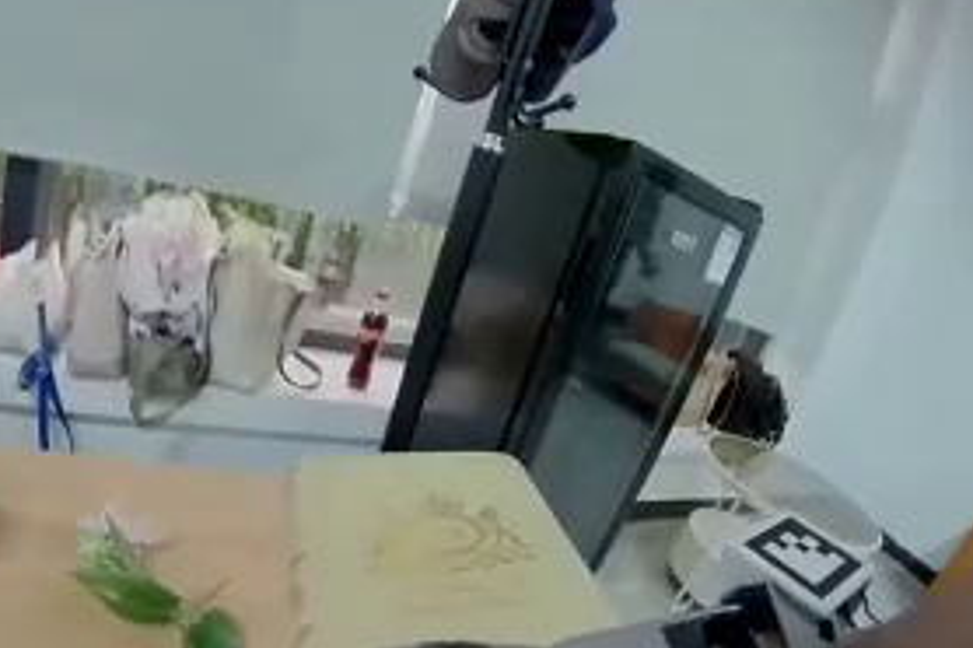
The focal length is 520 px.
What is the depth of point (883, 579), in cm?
201.6
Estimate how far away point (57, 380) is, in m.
0.899
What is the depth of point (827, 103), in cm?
159.7
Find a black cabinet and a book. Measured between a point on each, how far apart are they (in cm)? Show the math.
Black cabinet: at (593, 345), depth ≈ 85.0 cm
Book: at (435, 548), depth ≈ 27.6 cm
Difference in the image plane ≈ 28.7 cm
Depth difference = 85.0 − 27.6 = 57.4 cm
Distance = √(difference in the image plane² + depth difference²) = √(28.7² + 57.4²) = 64.2 cm
